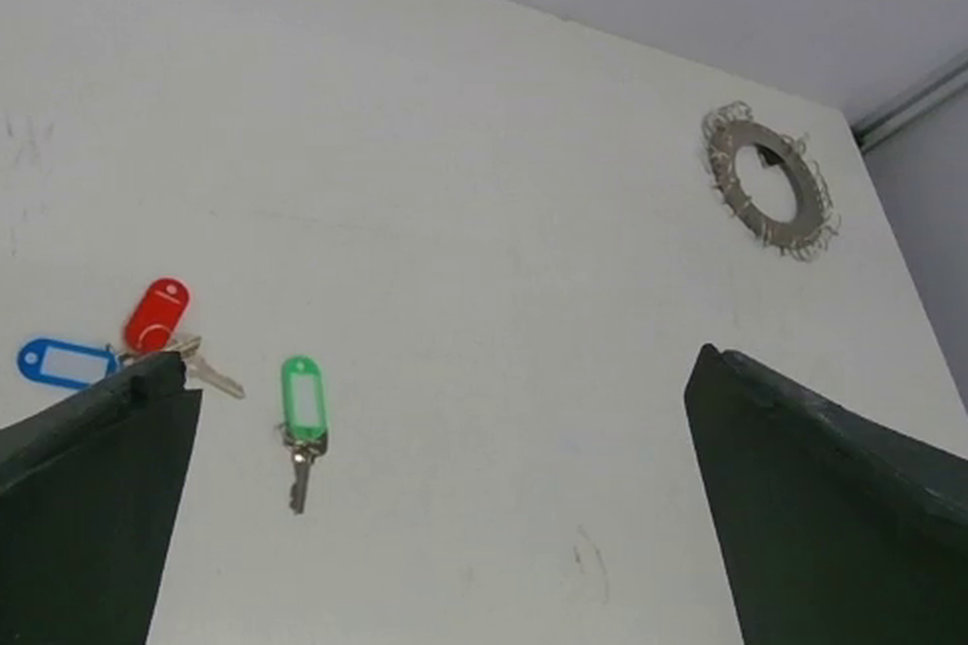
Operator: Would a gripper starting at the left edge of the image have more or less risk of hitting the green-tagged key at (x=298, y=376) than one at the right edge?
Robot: More
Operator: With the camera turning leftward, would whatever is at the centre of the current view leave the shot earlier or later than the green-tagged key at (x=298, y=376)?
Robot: Earlier
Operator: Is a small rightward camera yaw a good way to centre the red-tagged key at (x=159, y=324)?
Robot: No
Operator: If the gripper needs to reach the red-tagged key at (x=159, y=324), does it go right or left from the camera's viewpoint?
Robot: Left
